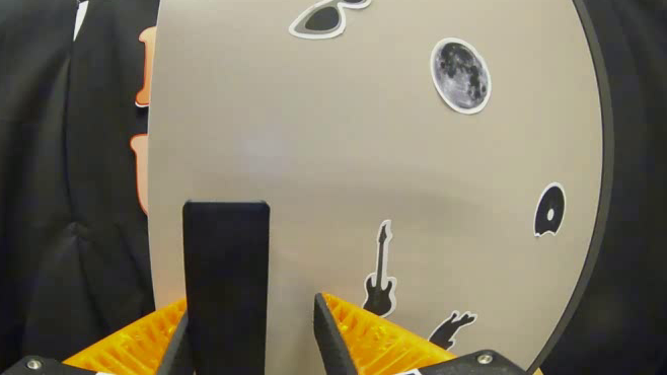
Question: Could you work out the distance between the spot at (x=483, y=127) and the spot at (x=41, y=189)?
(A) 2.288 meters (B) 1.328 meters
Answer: B

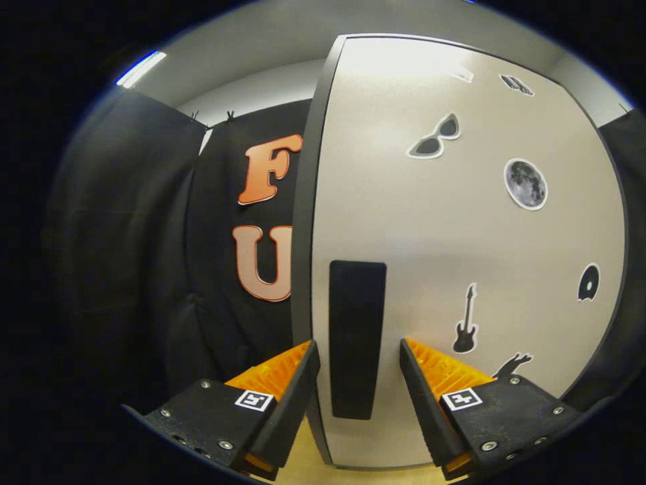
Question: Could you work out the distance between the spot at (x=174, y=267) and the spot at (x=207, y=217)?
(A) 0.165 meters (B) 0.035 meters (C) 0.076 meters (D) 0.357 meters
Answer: D

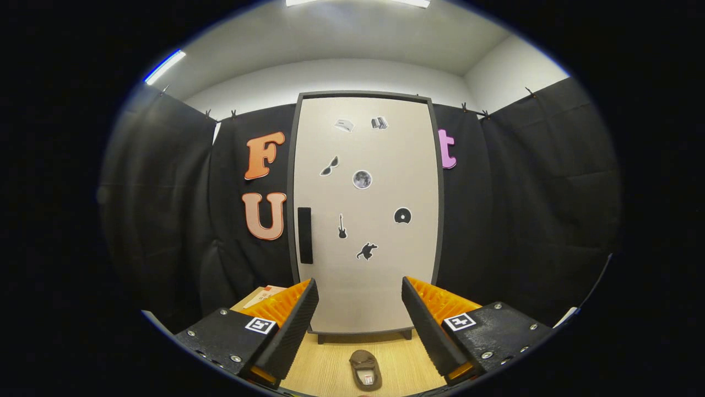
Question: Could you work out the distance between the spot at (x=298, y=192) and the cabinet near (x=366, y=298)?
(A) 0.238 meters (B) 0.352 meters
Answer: B

